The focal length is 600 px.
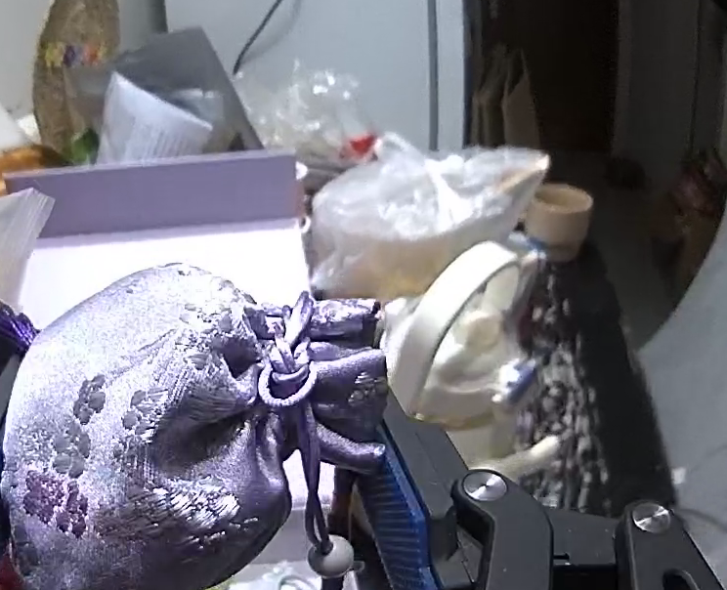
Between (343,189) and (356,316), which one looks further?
(343,189)

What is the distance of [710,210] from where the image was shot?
6.648 ft

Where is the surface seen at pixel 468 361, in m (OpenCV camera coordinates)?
(0.055, 0.035, 0.309)

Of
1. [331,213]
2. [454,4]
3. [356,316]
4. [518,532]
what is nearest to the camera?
[518,532]

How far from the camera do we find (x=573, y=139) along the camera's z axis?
3.60 meters

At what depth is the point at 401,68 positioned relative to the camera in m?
0.92

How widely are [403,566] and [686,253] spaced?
2.32 meters

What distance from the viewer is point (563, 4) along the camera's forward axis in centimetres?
322.8

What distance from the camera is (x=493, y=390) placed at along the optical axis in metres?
0.31

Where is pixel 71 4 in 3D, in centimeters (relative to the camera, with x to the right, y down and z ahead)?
(-30.5, -31.5, 53.9)

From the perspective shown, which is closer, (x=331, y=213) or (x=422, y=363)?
(x=422, y=363)

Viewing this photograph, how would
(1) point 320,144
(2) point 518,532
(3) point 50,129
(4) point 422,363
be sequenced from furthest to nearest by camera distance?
(1) point 320,144
(3) point 50,129
(4) point 422,363
(2) point 518,532

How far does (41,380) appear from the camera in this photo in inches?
3.39

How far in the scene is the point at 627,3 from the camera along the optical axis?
310.3 centimetres

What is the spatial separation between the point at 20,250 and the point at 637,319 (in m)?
2.17

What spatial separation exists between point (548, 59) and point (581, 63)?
218 millimetres

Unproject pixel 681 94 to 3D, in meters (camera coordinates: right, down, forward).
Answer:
(1.707, -0.915, 2.683)

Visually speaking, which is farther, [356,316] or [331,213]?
[331,213]

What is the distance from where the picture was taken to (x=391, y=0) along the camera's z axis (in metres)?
0.87

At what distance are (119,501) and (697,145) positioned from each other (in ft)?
10.08

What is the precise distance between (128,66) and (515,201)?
390 millimetres

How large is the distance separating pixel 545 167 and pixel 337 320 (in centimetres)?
35.6

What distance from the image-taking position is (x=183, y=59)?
20.39 inches
